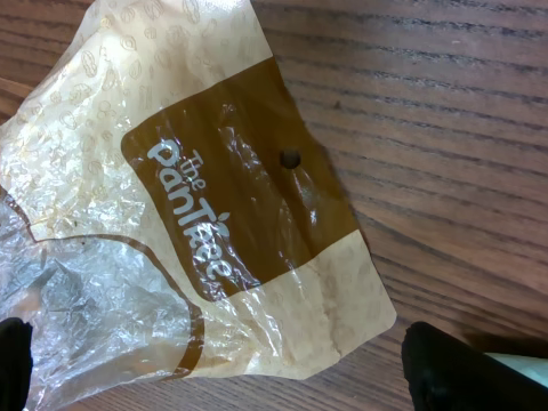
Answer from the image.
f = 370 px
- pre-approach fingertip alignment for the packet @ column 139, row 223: Left by 0.033 m / up by 0.007 m.
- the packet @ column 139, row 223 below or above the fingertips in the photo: Above.
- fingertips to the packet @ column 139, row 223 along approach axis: 0.051 m.
